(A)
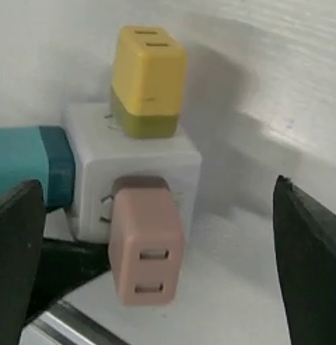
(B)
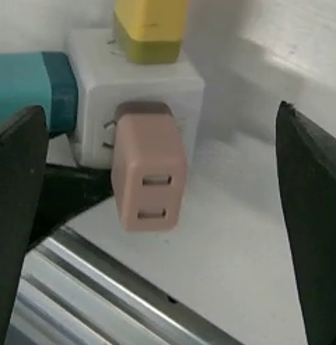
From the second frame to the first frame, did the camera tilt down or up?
up
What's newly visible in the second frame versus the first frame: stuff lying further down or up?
down
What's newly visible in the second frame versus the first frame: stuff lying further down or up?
down
